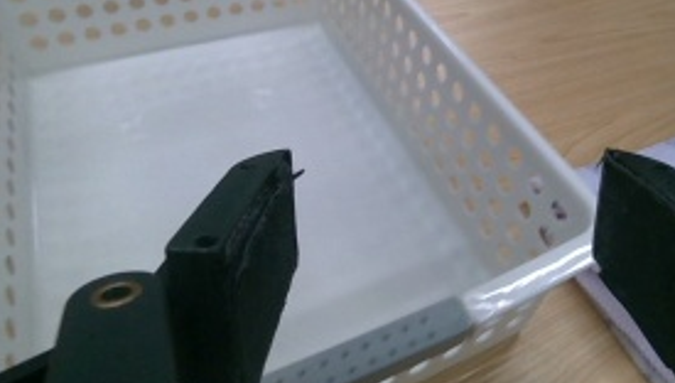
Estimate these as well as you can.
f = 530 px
Input: Tell me the distance from the camera to the basket at [227, 131]. Answer "None" if you can't see it.
Output: I'd estimate 31.5 cm.
Input: Which one's nearer, pixel [600, 116] or pixel [465, 300]?
Output: The closer one is pixel [465, 300].
Input: What is the distance between the camera and pixel [543, 367]?
Output: I'd say 22.4 cm.
